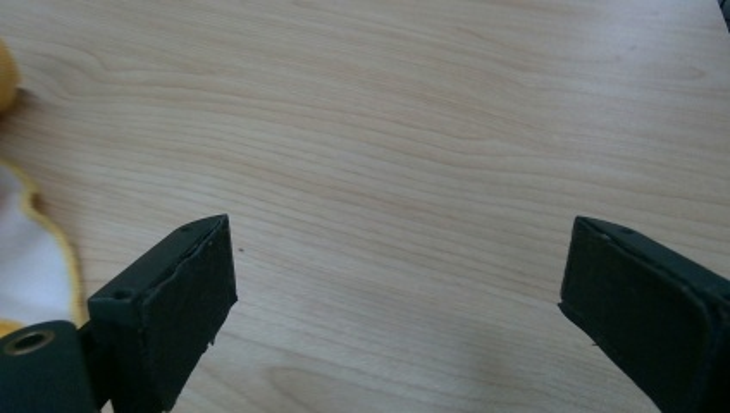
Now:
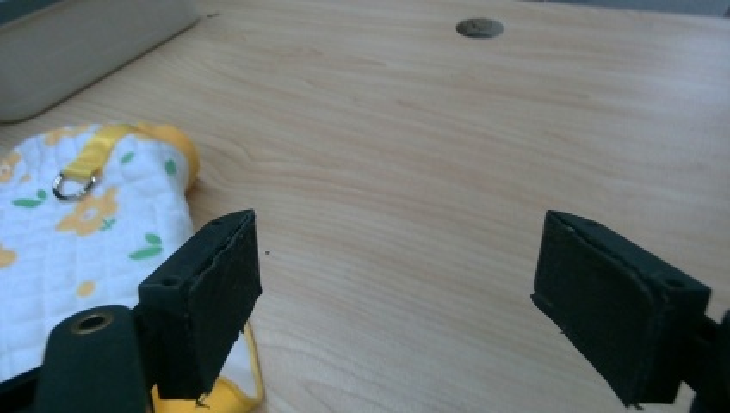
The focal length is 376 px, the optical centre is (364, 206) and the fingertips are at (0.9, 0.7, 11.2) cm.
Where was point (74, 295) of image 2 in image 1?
out of view
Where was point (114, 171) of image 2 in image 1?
out of view
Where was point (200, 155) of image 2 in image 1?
[31, 68]
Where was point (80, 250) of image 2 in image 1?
out of view
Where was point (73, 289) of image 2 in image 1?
out of view
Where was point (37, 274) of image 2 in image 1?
out of view
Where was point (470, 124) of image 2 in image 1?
[375, 23]
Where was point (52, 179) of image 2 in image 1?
out of view
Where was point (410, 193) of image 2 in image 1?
[299, 97]
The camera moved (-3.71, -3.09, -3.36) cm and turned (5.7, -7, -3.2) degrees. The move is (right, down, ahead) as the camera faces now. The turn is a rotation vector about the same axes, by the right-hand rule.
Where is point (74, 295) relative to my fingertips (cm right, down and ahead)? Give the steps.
Same point in image 1: out of view, so can't triangulate
Depth by eye ≈ 15.3 cm
Right of the camera = (x - centre x) * depth / focal length = (74 - 364) * 15.3 / 376 = -11.8 cm
Down from the camera = (y - centre y) * depth / focal length = (295 - 206) * 15.3 / 376 = 3.6 cm
From the fingertips = (right, down, depth) - fingertips = (-11.8, 3.6, 15.3) - (0.9, 0.7, 11.2) = (-12.7, 2.9, 4.1) cm
Is that point where the fingertips would close? no
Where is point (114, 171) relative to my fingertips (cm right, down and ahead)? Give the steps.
Same point in image 1: out of view, so can't triangulate
Depth by eye ≈ 19.1 cm
Right of the camera = (x - centre x) * depth / focal length = (114 - 364) * 19.1 / 376 = -12.7 cm
Down from the camera = (y - centre y) * depth / focal length = (171 - 206) * 19.1 / 376 = -1.8 cm
From the fingertips = (right, down, depth) - fingertips = (-12.7, -1.8, 19.1) - (0.9, 0.7, 11.2) = (-13.6, -2.5, 7.9) cm
Is that point where the fingertips would close? no
